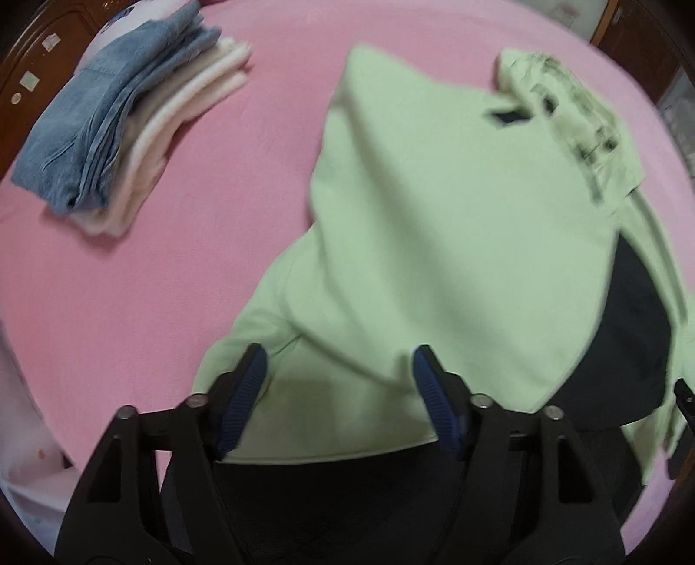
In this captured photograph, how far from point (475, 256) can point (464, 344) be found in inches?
2.04

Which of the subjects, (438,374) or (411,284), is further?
(411,284)

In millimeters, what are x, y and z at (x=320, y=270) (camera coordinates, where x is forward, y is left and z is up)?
(164, 13, 5)

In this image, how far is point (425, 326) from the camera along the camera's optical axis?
0.150m

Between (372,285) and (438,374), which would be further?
(372,285)

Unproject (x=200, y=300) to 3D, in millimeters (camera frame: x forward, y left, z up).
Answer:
(199, 117, -18)

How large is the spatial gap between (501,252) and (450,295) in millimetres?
45

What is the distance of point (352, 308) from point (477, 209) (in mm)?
101

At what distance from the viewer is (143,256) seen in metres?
0.214

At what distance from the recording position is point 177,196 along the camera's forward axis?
228mm

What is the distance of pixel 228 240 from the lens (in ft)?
0.681

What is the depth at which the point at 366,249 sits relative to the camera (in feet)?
0.535

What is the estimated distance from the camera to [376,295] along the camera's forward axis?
156 mm

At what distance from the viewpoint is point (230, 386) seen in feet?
0.280

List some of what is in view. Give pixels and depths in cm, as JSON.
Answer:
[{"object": "pink bed", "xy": [130, 278], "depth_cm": 20.9}]

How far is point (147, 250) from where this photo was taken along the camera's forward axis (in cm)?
21.5

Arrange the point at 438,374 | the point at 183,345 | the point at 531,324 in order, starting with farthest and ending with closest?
the point at 183,345 → the point at 531,324 → the point at 438,374

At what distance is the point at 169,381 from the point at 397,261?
20.6 centimetres
